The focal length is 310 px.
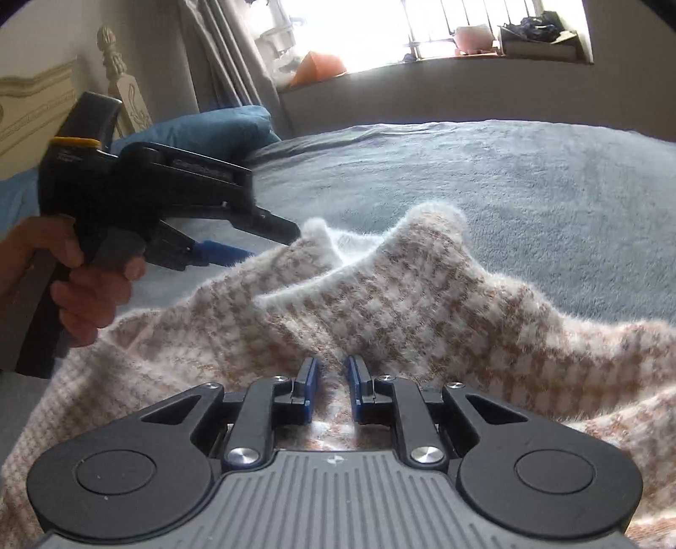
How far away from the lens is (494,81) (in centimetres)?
88.3

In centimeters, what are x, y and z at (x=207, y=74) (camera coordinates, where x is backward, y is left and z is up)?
(-107.1, 56.9, 95.3)

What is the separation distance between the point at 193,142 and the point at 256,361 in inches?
22.81

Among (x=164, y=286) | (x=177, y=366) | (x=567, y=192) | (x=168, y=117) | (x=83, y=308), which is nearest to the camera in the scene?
(x=83, y=308)

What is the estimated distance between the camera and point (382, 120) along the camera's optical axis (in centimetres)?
118.2

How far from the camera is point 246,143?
0.658 metres

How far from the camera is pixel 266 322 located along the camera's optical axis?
0.169m

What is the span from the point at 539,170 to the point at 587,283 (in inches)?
7.86

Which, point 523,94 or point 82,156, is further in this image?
point 523,94

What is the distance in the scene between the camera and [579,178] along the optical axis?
256 millimetres

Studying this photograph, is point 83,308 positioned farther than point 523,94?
No

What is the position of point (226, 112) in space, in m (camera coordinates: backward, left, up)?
(-0.634, 0.262, 0.422)

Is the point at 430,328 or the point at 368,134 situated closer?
the point at 430,328

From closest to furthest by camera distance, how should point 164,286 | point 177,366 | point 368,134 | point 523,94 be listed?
point 177,366, point 164,286, point 368,134, point 523,94

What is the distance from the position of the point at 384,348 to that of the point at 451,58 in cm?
126.9

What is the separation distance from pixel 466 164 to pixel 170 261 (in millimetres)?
344

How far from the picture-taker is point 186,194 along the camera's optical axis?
155mm

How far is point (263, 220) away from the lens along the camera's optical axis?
19.3cm

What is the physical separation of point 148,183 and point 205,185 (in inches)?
1.29

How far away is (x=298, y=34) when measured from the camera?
1.628 meters

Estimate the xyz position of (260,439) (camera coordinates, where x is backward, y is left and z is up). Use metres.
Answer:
(-0.062, 0.017, -0.033)

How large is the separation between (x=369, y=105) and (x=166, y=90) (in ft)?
3.029

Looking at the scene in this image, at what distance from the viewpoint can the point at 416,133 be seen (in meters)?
0.520
